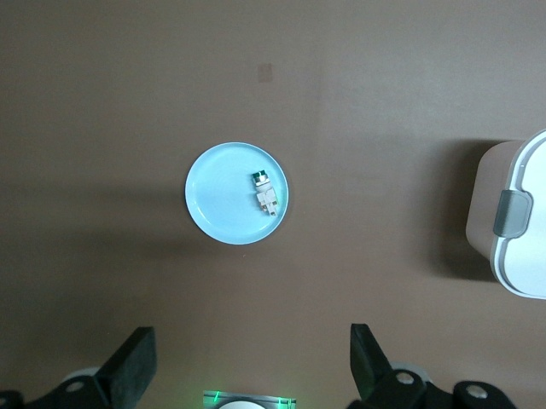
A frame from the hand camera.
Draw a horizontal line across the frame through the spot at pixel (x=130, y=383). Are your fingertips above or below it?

above

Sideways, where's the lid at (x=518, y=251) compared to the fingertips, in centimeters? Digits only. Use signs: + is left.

-34.0

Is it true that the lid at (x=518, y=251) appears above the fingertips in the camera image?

yes

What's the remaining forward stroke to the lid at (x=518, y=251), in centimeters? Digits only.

28.2

